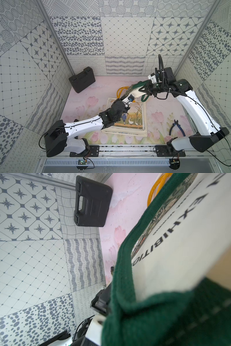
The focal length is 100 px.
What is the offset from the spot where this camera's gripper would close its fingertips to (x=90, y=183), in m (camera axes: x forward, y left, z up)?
(0.379, 0.128, 0.396)

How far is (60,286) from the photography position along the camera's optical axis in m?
0.67

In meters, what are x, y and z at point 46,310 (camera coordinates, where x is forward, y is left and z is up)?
(0.635, 0.422, -0.296)

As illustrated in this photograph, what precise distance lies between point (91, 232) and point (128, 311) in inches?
30.73

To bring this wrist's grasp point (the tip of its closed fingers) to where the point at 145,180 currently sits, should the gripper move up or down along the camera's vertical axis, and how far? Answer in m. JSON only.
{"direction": "up", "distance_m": 0.359}

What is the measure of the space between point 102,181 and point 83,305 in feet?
2.76

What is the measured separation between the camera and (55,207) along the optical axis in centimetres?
64.4

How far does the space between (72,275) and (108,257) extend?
11.18 inches

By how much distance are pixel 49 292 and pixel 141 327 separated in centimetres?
73.7

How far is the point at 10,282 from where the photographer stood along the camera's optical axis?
0.54 meters

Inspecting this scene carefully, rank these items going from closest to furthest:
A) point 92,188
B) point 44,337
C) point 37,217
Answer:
point 92,188 → point 37,217 → point 44,337

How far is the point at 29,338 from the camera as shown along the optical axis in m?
0.59

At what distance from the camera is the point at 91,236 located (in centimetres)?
78.6

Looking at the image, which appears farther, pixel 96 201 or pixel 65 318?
pixel 65 318

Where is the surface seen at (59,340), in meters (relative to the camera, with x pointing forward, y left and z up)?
(0.370, 0.202, -0.273)

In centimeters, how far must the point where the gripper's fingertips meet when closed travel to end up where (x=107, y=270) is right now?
67.3

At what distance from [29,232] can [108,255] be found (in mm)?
471

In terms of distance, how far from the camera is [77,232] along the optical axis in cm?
72.5

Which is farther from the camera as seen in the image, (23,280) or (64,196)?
(64,196)

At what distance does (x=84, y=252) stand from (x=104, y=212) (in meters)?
0.32

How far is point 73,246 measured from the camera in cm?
71.2

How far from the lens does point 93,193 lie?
0.51 metres

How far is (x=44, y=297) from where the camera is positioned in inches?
24.61

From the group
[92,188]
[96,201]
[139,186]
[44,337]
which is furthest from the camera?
[44,337]

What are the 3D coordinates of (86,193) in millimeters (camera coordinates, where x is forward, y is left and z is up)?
(496, 146, 311)

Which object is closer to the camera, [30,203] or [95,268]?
[30,203]

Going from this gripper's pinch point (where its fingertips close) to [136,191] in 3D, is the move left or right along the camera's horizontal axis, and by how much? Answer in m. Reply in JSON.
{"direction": "right", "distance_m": 0.090}
